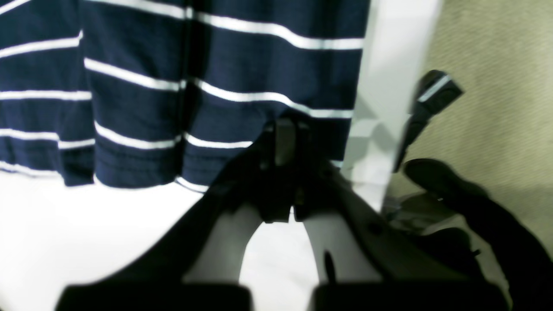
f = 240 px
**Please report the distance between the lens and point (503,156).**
around 818 mm

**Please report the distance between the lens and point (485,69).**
around 704 mm

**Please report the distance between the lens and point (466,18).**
around 654 mm

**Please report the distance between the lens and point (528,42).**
around 656 mm

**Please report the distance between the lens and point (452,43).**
around 687 mm

